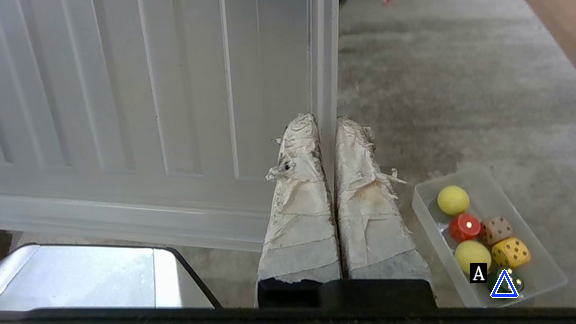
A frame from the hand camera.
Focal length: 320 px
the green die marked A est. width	61 mm
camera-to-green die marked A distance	609 mm
